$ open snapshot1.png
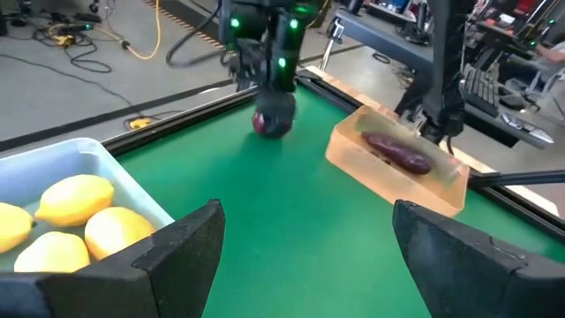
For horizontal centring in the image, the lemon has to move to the right.
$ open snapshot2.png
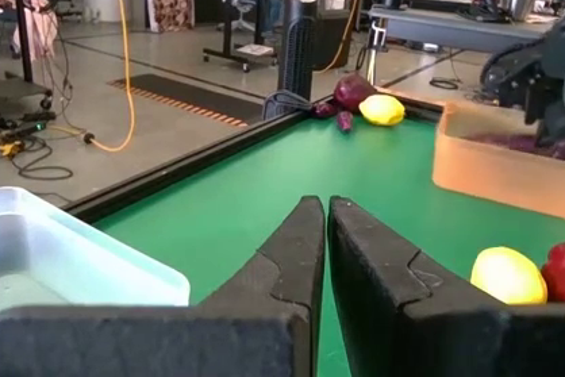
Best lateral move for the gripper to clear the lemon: left.
